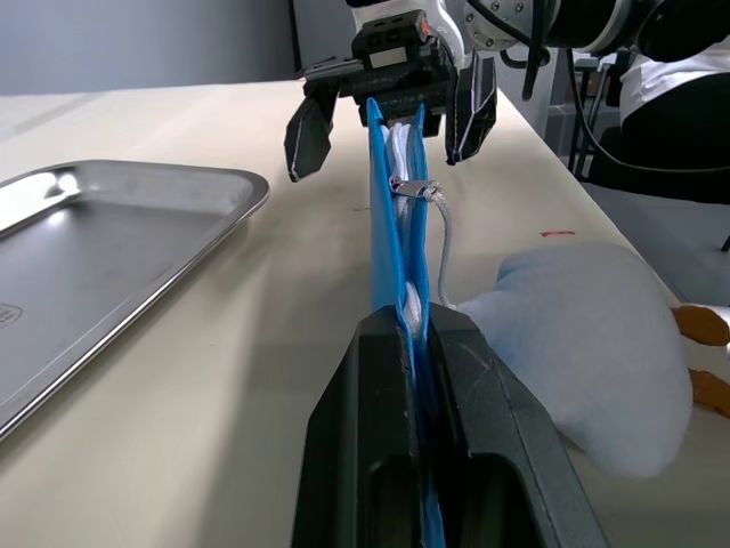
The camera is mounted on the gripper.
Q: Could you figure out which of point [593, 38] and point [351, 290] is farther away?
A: point [593, 38]
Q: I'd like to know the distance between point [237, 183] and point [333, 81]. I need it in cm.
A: approx. 11.2 centimeters
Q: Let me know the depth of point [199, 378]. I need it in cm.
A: approx. 18.8 centimeters
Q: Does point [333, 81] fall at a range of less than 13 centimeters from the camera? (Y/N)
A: N
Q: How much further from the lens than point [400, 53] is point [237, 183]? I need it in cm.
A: approx. 9.3 centimeters
